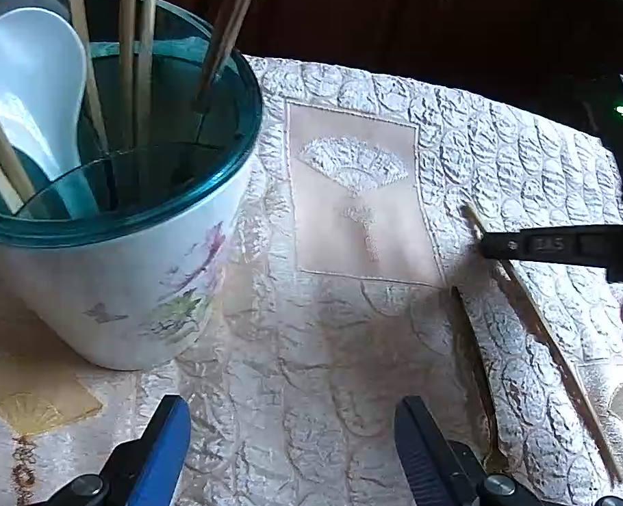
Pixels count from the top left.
The point at (456, 409) is how far from the camera in centimeters?
20.9 cm
If you measured from the camera, how much farther would the point at (430, 70) be than the point at (360, 487) in centimeters?
72.8 cm
Please estimate how far the point at (360, 487) lies from the point at (67, 119). Measure in centimeters.
20.8 cm
Give me the depth of the point at (420, 376). Measure in centimeters.
21.8 cm
Let me know the depth of the point at (411, 125). Measure in centimeters.
30.9 cm
Camera-to-point at (192, 315) range in centimeters?
17.2 cm
From the camera, how far is the point at (67, 119) in centimeters?
14.6 cm
